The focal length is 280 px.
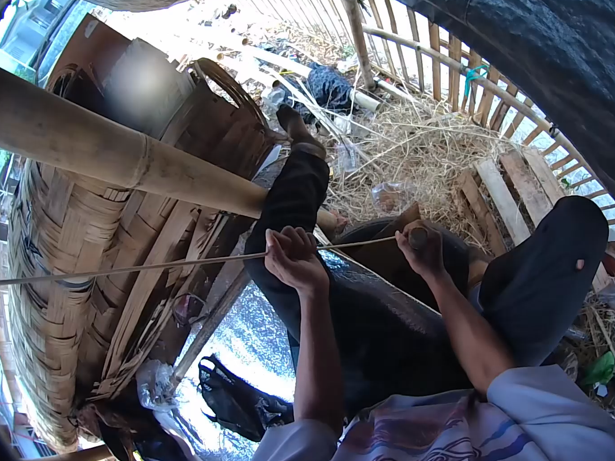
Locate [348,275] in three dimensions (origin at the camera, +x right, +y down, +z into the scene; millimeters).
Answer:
(92, 103, 620)

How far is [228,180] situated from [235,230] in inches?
9.85

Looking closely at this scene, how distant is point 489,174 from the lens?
30.07 inches

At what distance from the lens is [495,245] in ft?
2.448

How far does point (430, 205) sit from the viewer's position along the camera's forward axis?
0.989m

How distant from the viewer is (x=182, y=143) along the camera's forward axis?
1.800 feet

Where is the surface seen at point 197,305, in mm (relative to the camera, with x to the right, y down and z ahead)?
(-364, 241, 821)

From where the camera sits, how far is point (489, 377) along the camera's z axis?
29.5cm

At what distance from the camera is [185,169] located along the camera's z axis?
0.423 m

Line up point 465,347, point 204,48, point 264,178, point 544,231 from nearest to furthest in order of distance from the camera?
1. point 544,231
2. point 465,347
3. point 264,178
4. point 204,48

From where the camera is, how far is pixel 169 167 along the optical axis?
15.37 inches

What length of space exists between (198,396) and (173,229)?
548 millimetres

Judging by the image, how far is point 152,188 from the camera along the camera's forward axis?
39.0 centimetres

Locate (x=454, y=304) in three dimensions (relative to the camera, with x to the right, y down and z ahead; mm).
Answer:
(244, 132, 409)

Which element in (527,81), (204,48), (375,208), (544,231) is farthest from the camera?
(204,48)

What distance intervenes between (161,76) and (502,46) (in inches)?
43.63

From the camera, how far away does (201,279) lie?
2.692 ft

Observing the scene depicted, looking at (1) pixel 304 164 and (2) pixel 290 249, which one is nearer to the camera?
(2) pixel 290 249

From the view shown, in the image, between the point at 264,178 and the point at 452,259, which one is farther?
the point at 264,178

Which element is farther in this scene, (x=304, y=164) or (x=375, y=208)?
(x=375, y=208)

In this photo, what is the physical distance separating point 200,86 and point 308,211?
38.4 cm

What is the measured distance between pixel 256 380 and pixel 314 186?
55.5 centimetres

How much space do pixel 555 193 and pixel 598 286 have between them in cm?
38.2
